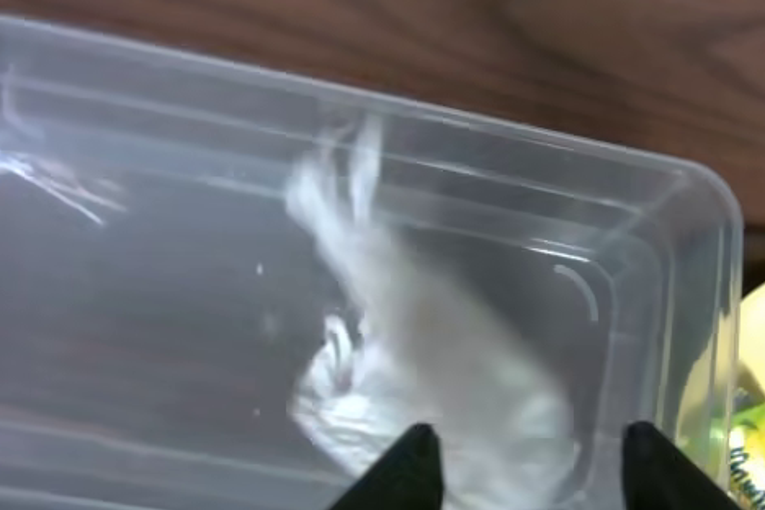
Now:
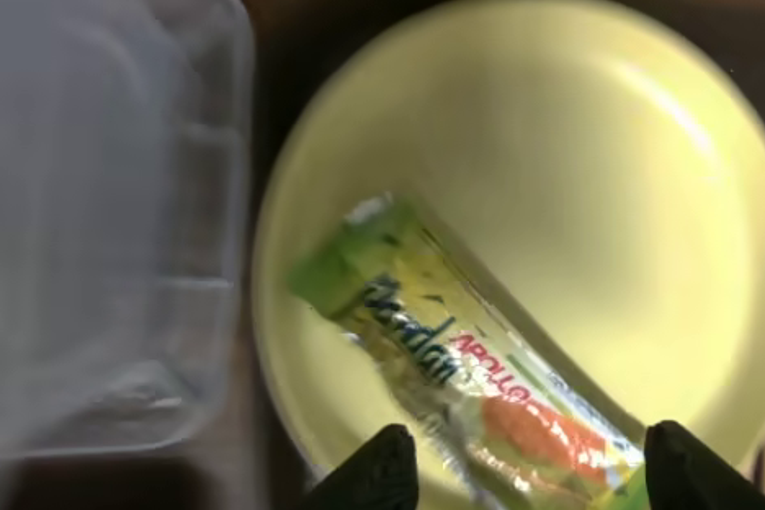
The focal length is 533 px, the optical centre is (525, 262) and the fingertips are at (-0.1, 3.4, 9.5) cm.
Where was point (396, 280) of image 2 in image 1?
[747, 453]
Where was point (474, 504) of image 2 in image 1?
out of view
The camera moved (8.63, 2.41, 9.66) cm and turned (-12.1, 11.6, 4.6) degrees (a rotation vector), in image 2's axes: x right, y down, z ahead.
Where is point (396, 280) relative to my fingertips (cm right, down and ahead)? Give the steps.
In image 1: (747, 453)
Lens distortion: small
Corrected for the turn = (747, 453) rotated by (12.1, -11.6, -4.6) degrees = (630, 313)
Shift in x = 630 − 396 = 234 px
Pixels from centre = 630 − 525 = 105 px
Depth = (focal length × move right − pixels from centre × move ahead) / shift = (533 × 8.63 − 105 × 9.66) / 234 = (4599.79 − 1014.3) / 234 = 3585.49 / 234 = 15.3 cm
Right of the camera = (x − centre x) × depth / focal length = (396 − 525) × 15.3 / 533 = -3.7 cm
Down from the camera = (y − centre y) × depth / focal length = (280 − 262) × 15.3 / 533 = 0.5 cm
From the fingertips = (right, down, depth) − fingertips = (-3.7, 0.5, 15.3) − (-0.1, 3.4, 9.5) = (-3.6, -2.9, 5.8) cm
Would closing now pinch that exact spot? no
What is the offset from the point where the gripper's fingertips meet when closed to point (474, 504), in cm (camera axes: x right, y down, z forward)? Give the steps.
In image 1: out of view, so can't triangulate
Depth by eye ≈ 17.0 cm
Right of the camera = (x − centre x) × depth / focal length = (474 − 525) × 17.0 / 533 = -1.6 cm
Down from the camera = (y − centre y) × depth / focal length = (504 − 262) × 17.0 / 533 = 7.7 cm
From the fingertips = (right, down, depth) − fingertips = (-1.6, 7.7, 17.0) − (-0.1, 3.4, 9.5) = (-1.5, 4.3, 7.5) cm
Would closing now pinch that exact spot? no
